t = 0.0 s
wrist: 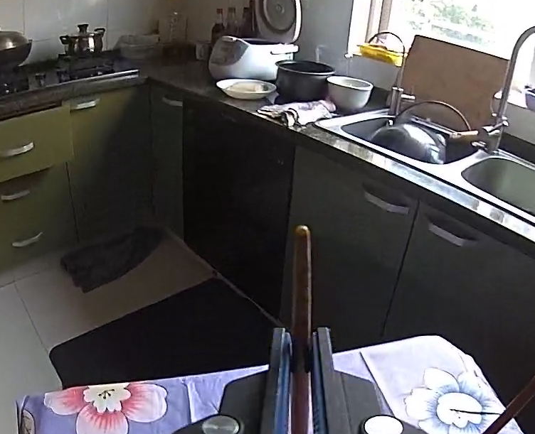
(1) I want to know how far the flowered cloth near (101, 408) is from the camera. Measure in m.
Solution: 0.48
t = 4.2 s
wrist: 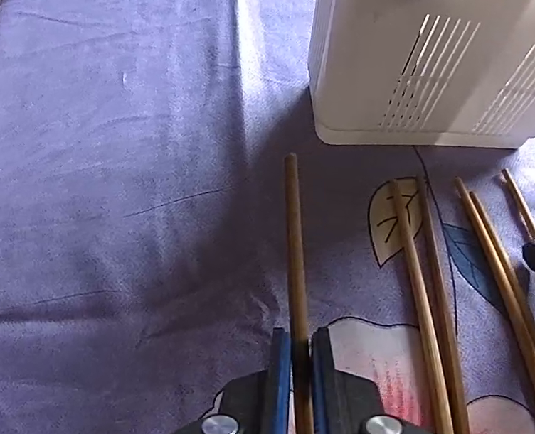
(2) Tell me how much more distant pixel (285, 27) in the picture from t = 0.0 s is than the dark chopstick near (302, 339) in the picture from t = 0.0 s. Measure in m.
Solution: 1.52
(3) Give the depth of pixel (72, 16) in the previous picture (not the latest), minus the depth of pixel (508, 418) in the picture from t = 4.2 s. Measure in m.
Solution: 1.69
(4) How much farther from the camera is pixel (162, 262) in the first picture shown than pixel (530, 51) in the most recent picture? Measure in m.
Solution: 1.77
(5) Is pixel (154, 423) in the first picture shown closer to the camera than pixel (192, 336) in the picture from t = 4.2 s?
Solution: No.
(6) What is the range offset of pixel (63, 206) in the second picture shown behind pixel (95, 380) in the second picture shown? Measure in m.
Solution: 0.03
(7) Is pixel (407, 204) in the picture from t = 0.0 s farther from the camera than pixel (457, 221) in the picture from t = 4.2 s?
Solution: Yes.
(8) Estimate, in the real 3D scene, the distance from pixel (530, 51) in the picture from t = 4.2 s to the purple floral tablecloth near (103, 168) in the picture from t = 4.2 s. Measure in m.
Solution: 0.21
